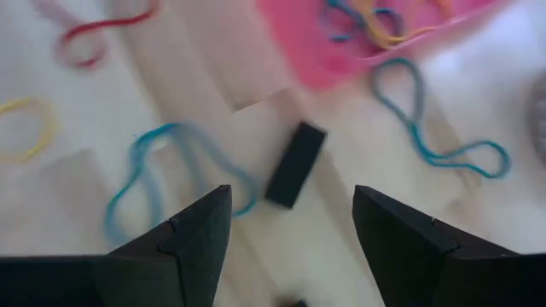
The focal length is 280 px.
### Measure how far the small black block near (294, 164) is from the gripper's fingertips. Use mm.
That's about 63mm.

